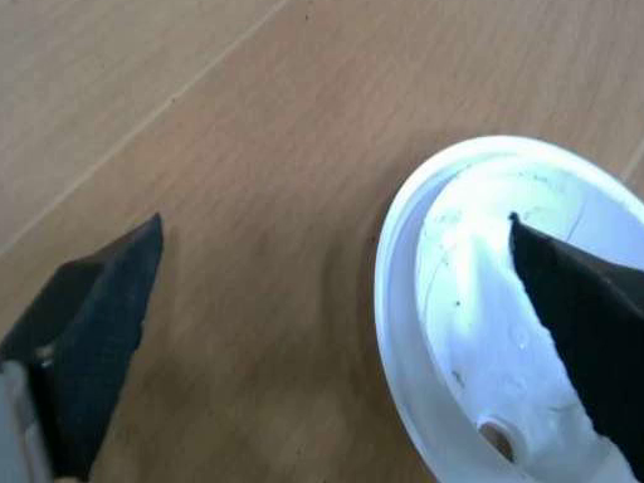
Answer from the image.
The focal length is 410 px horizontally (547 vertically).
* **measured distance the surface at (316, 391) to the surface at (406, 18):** 15.0 cm.
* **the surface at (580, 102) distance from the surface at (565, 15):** 4.3 cm.
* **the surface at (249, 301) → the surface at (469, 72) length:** 13.5 cm.
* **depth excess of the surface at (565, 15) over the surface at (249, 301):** 5.5 cm.
